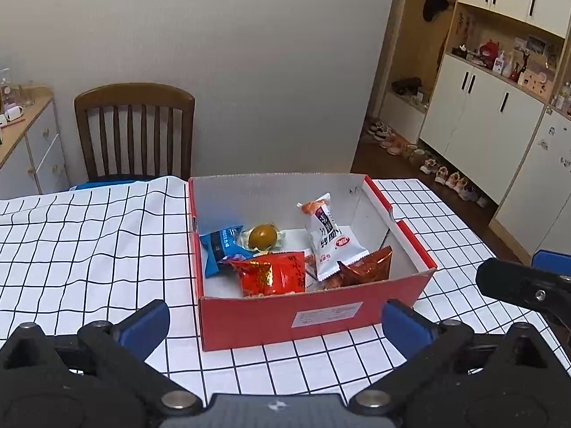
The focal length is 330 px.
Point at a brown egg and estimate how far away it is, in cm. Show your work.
Position in the image: (263, 237)
Opposite edges: (248, 237), (277, 237)
Size in the image = 277 - 248 = 29 px
Actual size ~ 4.2 cm
Distance = focal length * actual size / size in the image = 330 * 4.2 / 29 = 47.8 cm
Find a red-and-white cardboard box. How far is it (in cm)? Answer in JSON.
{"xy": [234, 320], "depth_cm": 31.7}
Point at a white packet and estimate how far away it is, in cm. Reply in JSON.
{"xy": [335, 245], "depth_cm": 41.4}
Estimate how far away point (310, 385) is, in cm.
34.0
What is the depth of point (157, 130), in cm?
108.7
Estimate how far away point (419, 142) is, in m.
2.601
